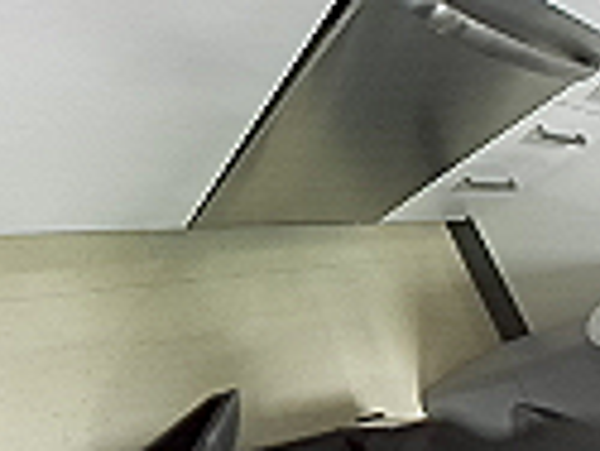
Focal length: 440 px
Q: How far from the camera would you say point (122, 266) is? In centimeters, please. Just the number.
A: 99.3
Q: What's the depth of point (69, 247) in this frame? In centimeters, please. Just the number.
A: 95.4
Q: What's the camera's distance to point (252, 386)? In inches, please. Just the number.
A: 39.9
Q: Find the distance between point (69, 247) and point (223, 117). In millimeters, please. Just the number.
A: 511
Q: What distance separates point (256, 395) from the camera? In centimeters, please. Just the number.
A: 100.7
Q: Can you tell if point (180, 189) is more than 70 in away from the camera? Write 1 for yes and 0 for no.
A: 0
